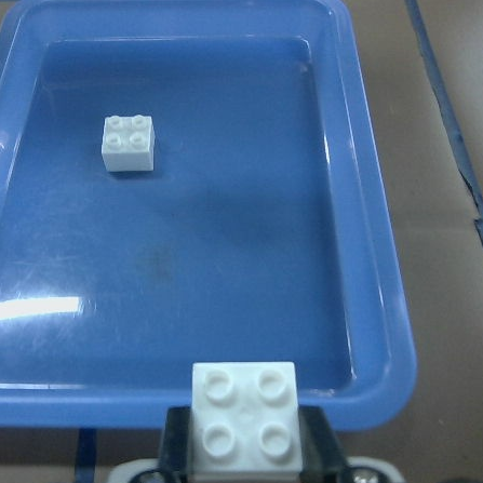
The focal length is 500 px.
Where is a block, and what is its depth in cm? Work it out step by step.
Pixel: (130, 135)
Endpoints: (128, 117), (128, 171)
Span in pixels = 171 - 117 = 54 px
True span ≈ 3.6 cm
Distance from the camera = focal length * true span / span in pixels = 500 * 3.6 / 54 = 33.3 cm
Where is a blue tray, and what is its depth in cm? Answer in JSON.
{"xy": [77, 284], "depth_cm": 29.8}
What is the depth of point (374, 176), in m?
0.296
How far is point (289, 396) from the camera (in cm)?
14.8
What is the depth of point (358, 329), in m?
0.274
